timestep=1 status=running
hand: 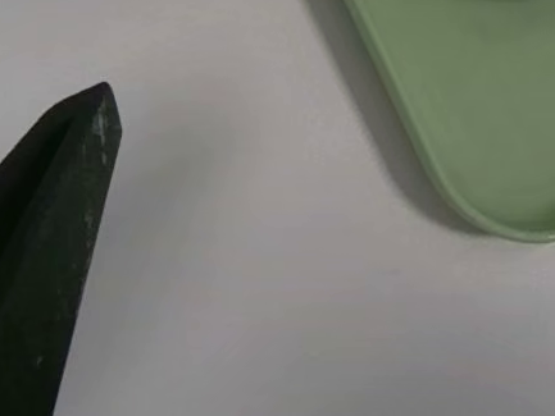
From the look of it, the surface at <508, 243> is 23.3 cm from the camera.
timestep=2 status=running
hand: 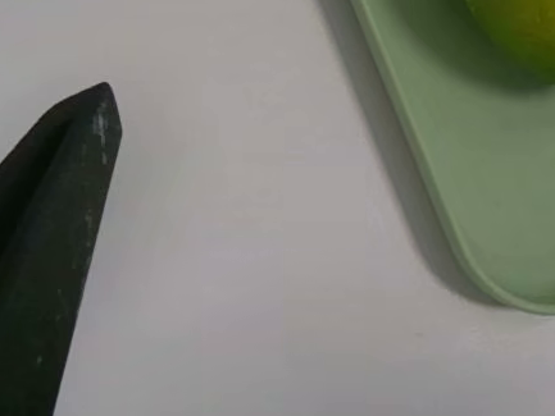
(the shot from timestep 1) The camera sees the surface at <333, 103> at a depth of 22.4 cm.
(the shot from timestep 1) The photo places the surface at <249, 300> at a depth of 22.0 cm.
